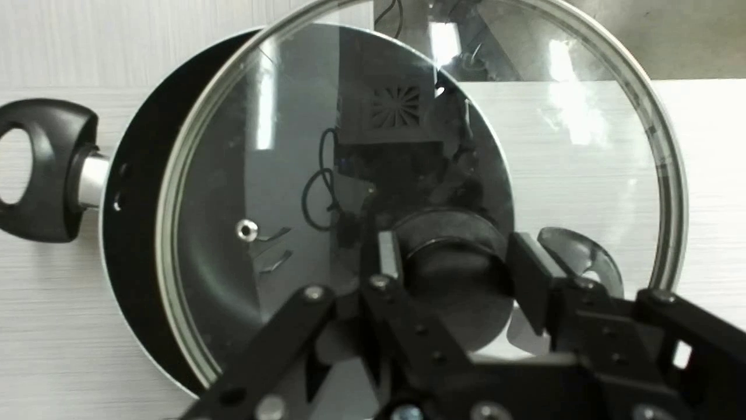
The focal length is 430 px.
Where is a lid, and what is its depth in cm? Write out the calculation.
Pixel: (397, 124)
Endpoints: (159, 213), (662, 109)
Size in pixels = √((662 - 159)² + (213 - 109)²) = 514 px
Physical size ≈ 22.4 cm
Depth = focal length × physical size / size in pixels = 430 × 22.4 / 514 = 18.7 cm
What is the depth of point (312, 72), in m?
0.186
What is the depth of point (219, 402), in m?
0.082
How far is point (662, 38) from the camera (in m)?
1.226
